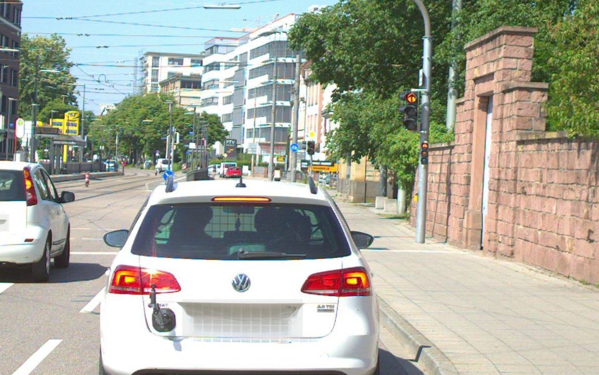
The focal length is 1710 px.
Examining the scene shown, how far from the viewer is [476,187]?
110ft

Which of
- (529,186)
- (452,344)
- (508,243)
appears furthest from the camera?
(508,243)

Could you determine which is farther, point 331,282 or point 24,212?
point 24,212

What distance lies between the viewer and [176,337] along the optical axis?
31.4 feet

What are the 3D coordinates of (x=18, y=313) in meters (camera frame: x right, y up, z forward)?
(-2.95, -1.31, 17.85)

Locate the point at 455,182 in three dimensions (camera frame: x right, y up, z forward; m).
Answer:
(3.45, 0.10, 37.81)

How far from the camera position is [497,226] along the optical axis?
32279mm

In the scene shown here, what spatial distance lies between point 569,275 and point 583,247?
91 centimetres

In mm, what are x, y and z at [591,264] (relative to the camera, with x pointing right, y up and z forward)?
(3800, -990, 22314)

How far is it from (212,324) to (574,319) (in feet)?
26.0

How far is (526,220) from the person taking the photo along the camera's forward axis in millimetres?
27303

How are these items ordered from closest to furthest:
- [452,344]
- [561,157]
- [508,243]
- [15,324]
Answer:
1. [452,344]
2. [15,324]
3. [561,157]
4. [508,243]

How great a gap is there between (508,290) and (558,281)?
2.24 m

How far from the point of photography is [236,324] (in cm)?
965

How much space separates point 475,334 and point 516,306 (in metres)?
3.10

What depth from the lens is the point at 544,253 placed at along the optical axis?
85.5 ft

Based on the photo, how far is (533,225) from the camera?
27.2 metres

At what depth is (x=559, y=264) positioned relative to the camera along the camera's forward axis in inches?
970

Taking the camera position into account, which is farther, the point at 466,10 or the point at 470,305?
the point at 466,10

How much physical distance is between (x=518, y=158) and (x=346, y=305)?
1920 centimetres

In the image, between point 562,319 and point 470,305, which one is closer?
point 562,319

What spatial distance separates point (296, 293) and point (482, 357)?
3.89 meters

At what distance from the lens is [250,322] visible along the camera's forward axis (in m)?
9.74
